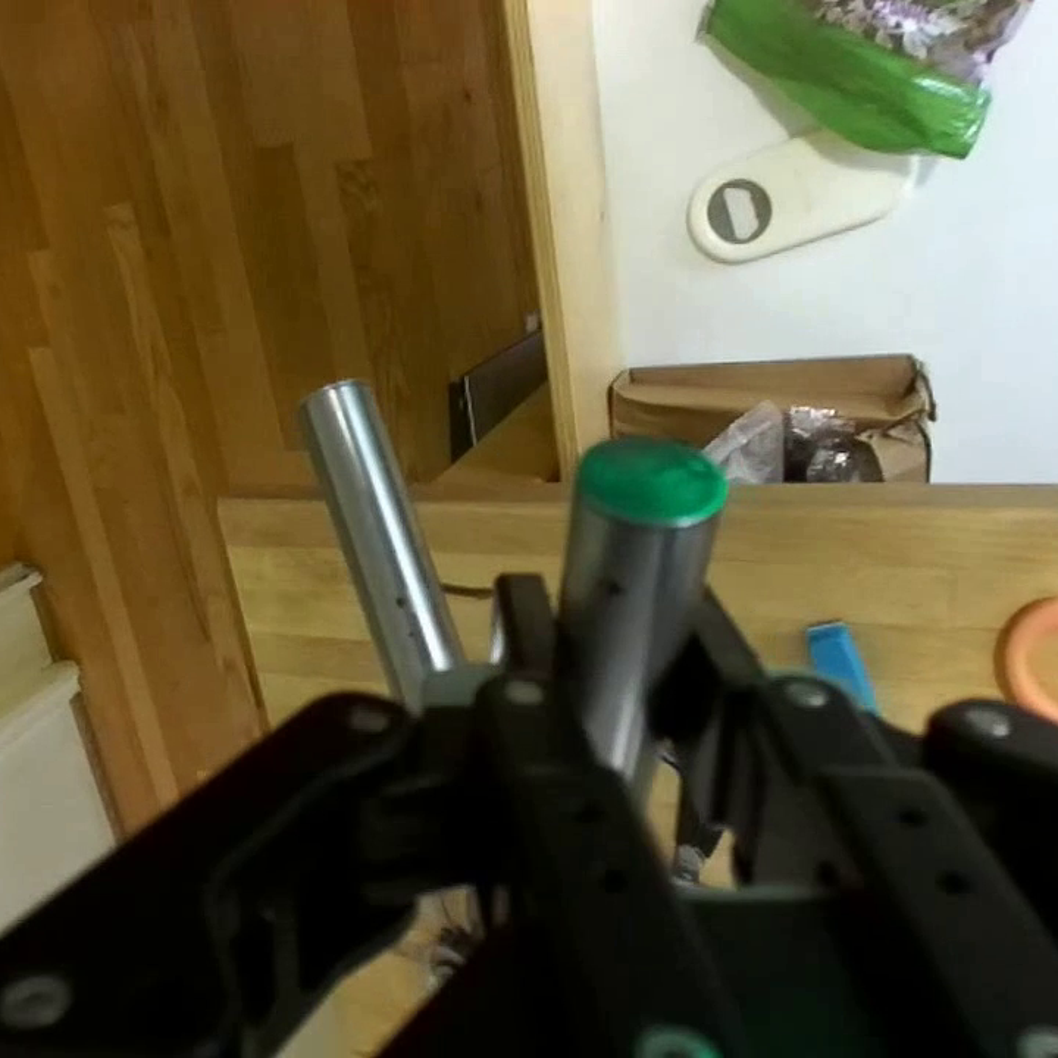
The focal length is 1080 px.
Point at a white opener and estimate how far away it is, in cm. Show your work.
Position in the image: (800, 197)
Endpoints: (794, 137), (826, 237)
Apparent size = sqrt((826 - 794)^2 + (237 - 137)^2) = 105 px
Actual size: about 5.0 cm
Distance = focal length * actual size / apparent size = 1080 * 5.0 / 105 = 51.4 cm
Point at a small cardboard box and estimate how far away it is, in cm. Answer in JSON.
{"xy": [769, 391], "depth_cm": 56.3}
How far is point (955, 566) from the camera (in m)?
0.37
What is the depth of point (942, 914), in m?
0.08
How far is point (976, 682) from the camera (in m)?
0.39
